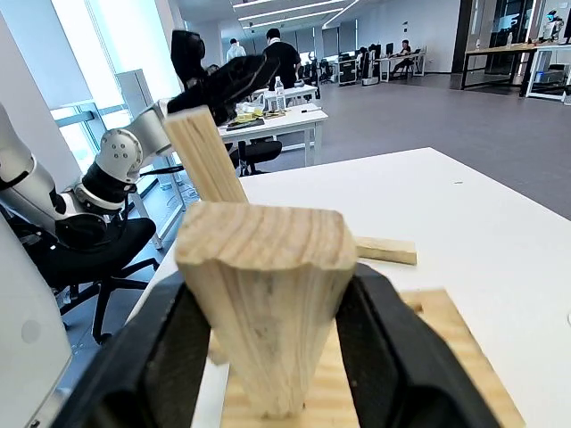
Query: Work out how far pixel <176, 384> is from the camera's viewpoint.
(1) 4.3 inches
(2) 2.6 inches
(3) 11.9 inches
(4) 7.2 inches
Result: 2
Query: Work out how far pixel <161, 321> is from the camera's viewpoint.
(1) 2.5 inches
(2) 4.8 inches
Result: 1
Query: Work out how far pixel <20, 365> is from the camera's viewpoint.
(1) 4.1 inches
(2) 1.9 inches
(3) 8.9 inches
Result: 3
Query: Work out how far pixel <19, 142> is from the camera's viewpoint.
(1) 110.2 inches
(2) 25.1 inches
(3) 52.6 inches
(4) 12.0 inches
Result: 4
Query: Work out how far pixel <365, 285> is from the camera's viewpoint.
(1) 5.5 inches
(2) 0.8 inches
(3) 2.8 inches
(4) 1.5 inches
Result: 3
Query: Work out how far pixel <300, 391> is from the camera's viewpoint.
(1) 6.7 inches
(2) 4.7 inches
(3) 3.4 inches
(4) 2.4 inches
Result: 2
